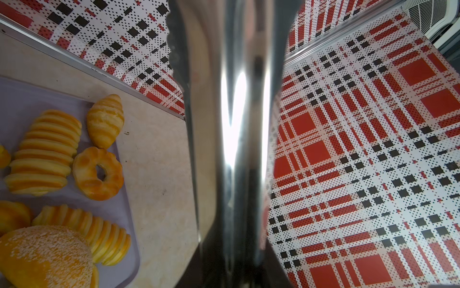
Operator: To get the shell-shaped bun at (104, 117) closer to the gripper, should someone slide it left or right in the camera image?
Robot: Right.
Operator: Should the camera pan right to bring the lilac tray at (114, 212) to the centre of the shot?
Robot: No.
